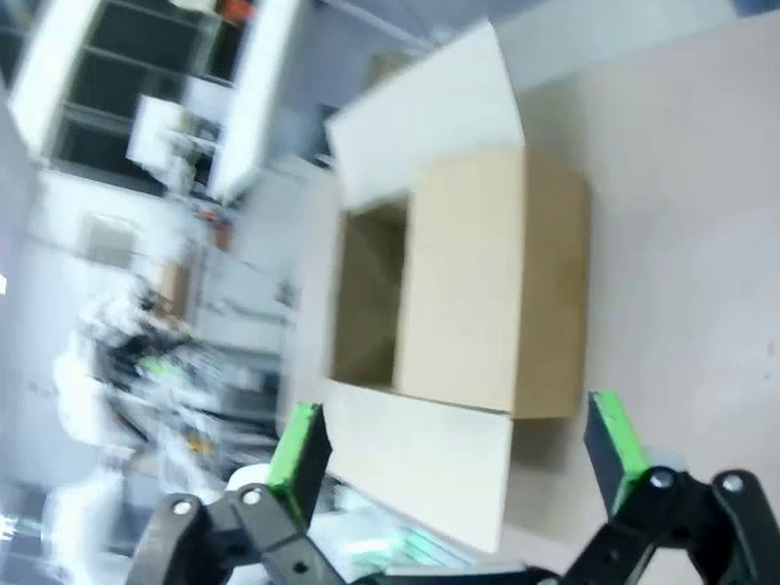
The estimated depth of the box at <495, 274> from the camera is 0.436 m.
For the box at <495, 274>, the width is 0.182 m.
